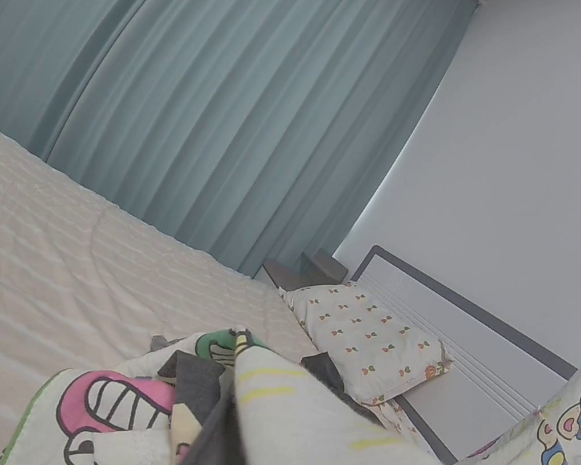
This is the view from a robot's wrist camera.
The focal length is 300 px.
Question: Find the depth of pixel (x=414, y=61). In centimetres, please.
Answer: 164 centimeters

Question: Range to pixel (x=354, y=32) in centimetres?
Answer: 146 centimeters

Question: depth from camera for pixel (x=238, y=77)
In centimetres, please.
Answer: 134 centimeters

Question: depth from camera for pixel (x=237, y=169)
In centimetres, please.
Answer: 148 centimeters

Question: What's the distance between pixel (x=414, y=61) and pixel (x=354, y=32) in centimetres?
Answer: 47 centimeters

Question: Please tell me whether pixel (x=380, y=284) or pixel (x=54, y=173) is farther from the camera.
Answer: pixel (x=380, y=284)

